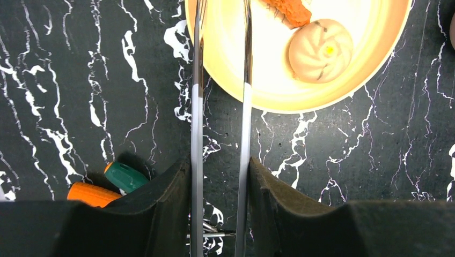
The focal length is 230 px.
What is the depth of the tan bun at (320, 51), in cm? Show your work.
Real size ≈ 5.5 cm
Opposite edges: (320, 19), (320, 82)
Size in pixels = 82 − 19 = 63 px
Depth = focal length × real size ÷ size in pixels = 230 × 5.5 ÷ 63 = 20.1 cm
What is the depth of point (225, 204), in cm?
30.0
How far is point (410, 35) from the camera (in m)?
0.234
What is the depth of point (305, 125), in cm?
26.5
